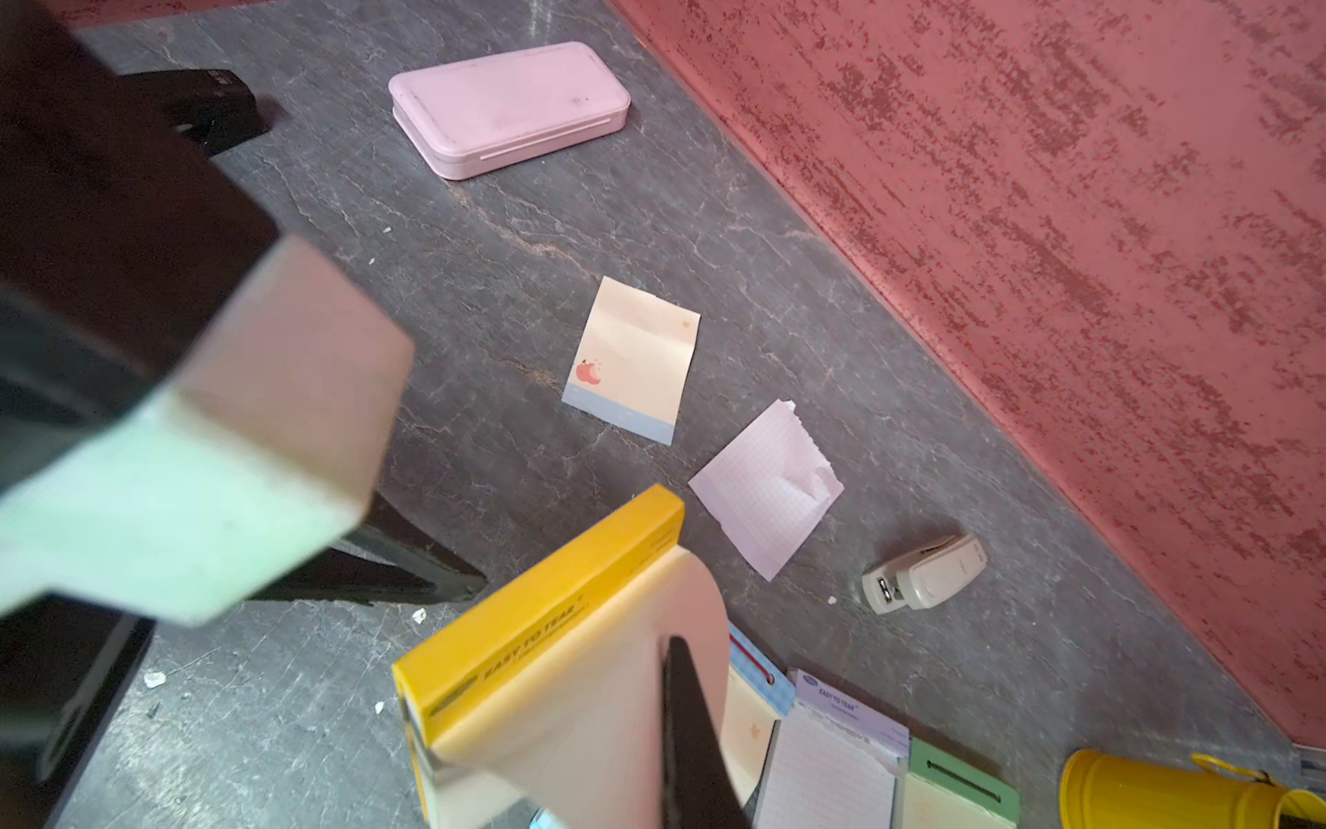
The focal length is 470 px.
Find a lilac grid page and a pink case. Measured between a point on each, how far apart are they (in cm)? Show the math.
Lilac grid page: pixel (766, 488), depth ≈ 36.6 cm
Pink case: pixel (494, 110), depth ≈ 39.0 cm
Offset across the image ≈ 36.6 cm
Depth offset = 39.0 − 36.6 = 2.4 cm
Distance = √(offset across the image² + depth offset²) = √(36.6² + 2.4²) = 36.7 cm
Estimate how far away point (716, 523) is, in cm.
34.9
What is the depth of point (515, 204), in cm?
39.8
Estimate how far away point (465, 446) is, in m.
0.311
